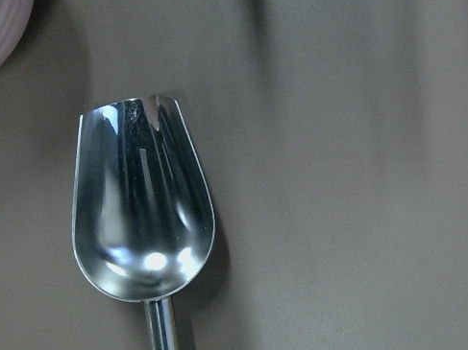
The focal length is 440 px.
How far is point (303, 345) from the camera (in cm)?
34.8
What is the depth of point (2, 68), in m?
0.33
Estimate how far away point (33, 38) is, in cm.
33.1
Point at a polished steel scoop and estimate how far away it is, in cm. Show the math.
Location: (143, 221)
Endpoints: (79, 266), (201, 270)
Size in pixels = sqrt((201 - 79)**2 + (270 - 266)**2) = 122 px
True size ~ 8.3 cm
Distance from the camera = focal length * true size / size in pixels = 440 * 8.3 / 122 = 29.9 cm
